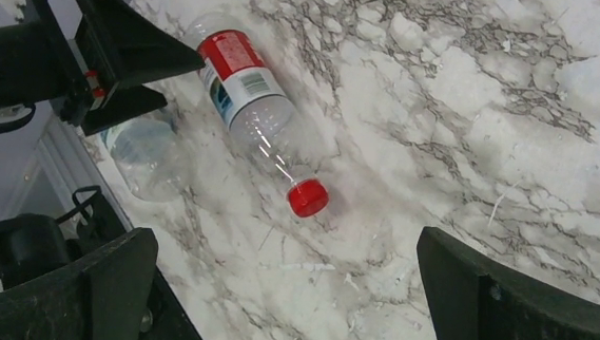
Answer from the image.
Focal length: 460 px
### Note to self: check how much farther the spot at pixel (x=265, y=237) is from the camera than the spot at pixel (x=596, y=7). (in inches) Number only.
5.6

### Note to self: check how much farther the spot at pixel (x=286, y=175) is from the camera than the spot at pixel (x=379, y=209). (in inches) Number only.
2.3

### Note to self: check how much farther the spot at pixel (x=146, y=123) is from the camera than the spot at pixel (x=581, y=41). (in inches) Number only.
7.4

